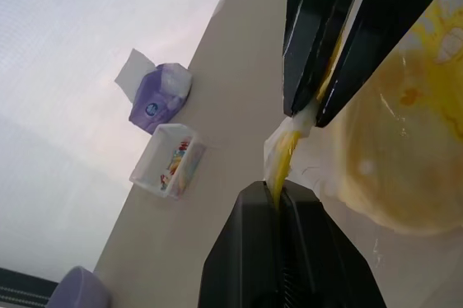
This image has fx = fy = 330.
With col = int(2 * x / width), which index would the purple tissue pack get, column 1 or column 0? Column 0
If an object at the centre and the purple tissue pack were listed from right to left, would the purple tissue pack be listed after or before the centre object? After
